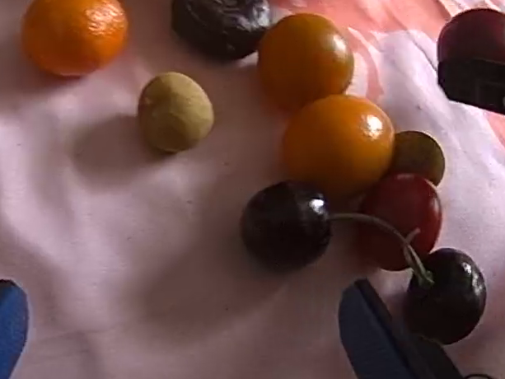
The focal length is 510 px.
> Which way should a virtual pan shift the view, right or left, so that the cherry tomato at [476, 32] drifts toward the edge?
Left
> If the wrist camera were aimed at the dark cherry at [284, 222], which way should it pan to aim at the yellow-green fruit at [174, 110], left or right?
Left
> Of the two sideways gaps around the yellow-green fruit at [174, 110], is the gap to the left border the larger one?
No
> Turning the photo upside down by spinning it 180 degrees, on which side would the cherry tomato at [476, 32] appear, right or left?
Left
